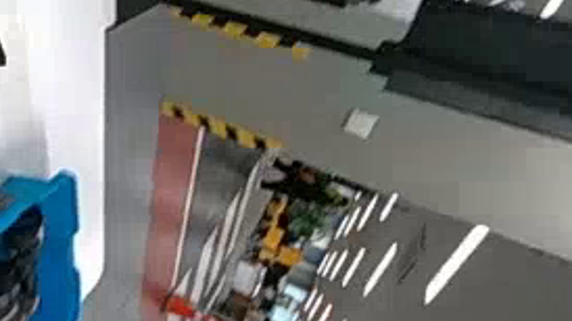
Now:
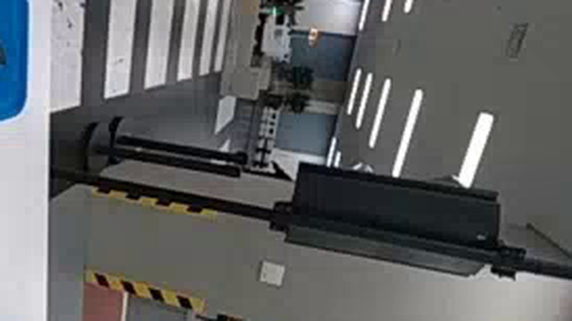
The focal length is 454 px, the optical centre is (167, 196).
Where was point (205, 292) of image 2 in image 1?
[283, 137]
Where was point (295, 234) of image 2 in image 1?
[399, 82]
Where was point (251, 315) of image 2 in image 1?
[328, 165]
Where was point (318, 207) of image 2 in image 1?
[435, 52]
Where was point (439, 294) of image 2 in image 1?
[556, 168]
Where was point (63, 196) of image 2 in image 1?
[141, 19]
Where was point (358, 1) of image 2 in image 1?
out of view
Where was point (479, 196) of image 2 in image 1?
out of view
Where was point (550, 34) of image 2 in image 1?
out of view
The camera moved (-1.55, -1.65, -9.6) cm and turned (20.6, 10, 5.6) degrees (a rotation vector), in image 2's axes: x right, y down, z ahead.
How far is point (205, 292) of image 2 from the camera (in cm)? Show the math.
Same point in image 1: (283, 137)
Lens distortion: small
With the camera's turn undone = (283, 137) rotated by (-20.6, -10, -5.6) degrees = (204, 295)
Disparity in y = 295 − 292 = 3 px, too small to triangulate
Estimated depth ≈ 274.7 cm
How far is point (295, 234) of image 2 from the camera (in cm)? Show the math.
Same point in image 1: (399, 82)
Lens distortion: small
With the camera's turn undone = (399, 82) rotated by (-20.6, -10, -5.6) degrees = (298, 234)
Disparity in x = 298 − 295 = 3 px, too small to triangulate
Estimated depth ≈ 182.0 cm
